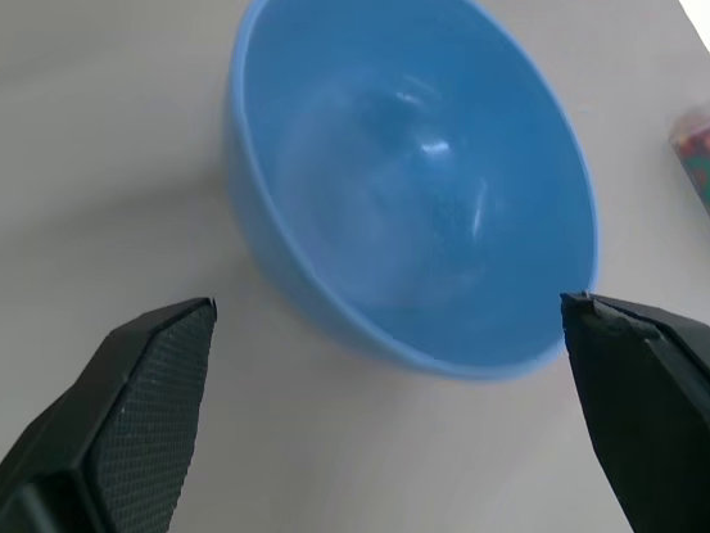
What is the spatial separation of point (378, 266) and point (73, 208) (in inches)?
4.08

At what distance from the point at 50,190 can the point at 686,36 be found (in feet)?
1.94

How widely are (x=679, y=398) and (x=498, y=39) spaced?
16.9cm

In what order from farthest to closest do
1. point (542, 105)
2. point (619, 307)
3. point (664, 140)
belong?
point (664, 140) → point (542, 105) → point (619, 307)

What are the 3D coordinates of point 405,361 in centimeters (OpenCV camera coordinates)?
(1.2, 2.3, 12.5)

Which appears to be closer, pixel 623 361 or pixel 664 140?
pixel 623 361

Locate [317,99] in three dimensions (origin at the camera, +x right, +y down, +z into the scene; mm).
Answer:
(-14, -62, 187)

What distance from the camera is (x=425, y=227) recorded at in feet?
0.69

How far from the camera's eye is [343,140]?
0.20 m

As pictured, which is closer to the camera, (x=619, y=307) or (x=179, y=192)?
(x=619, y=307)

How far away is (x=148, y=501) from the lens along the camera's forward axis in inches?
2.69

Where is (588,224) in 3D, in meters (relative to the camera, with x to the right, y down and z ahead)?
(0.091, -0.017, 0.199)

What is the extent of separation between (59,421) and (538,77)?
204mm

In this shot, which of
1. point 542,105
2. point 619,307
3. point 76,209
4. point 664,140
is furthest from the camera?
point 664,140

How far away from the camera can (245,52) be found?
0.12 meters

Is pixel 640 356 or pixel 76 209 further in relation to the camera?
pixel 76 209

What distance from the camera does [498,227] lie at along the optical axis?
0.708 feet

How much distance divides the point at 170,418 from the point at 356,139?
14.6cm

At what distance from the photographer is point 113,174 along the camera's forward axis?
0.15 m

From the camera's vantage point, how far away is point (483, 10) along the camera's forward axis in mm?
188

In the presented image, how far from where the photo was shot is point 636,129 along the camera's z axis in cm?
37.3

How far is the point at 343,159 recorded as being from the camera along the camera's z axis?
0.643 feet

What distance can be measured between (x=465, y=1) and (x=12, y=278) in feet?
0.56
